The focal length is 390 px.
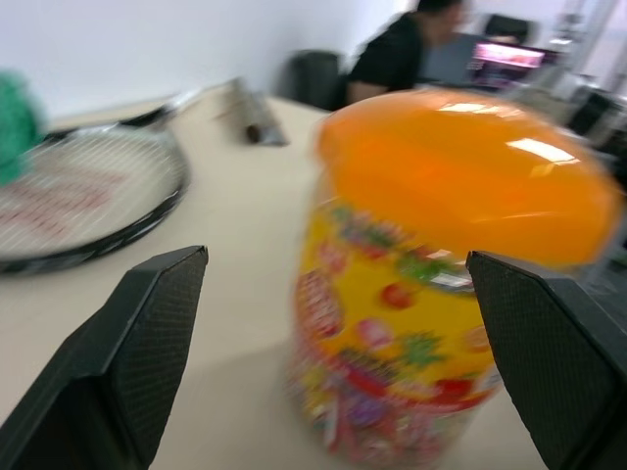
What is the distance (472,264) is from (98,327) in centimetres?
8.8

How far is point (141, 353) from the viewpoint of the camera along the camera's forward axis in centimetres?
6.4

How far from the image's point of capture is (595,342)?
60 mm

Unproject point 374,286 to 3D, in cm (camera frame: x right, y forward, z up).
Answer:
(2.6, 15.7, -2.0)

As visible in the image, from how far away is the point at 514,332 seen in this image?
0.08 meters

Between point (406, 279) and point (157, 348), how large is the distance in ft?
0.32

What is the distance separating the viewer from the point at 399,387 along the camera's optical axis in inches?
7.02

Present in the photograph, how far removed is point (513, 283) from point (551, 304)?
13 mm

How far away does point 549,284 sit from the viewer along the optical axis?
2.85 inches

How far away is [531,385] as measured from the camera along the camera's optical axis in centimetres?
7.4

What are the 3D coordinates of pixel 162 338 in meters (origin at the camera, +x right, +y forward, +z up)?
(-0.027, 0.072, -0.019)

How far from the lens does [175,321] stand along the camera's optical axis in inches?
3.14

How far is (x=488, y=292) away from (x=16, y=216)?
459mm

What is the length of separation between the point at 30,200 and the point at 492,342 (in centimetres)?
48.8

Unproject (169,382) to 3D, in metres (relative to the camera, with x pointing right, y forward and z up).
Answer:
(-0.028, 0.077, -0.029)

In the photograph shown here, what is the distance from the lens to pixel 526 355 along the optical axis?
0.08 meters

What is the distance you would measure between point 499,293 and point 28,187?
0.52m

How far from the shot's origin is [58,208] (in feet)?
1.38
